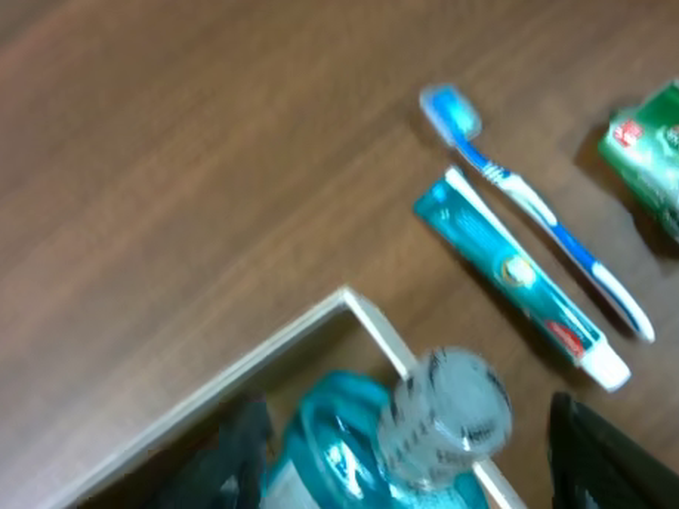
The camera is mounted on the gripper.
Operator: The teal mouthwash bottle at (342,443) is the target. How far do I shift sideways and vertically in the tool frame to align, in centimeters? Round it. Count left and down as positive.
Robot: 2, 6
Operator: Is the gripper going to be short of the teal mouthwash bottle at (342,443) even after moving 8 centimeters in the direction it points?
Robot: no
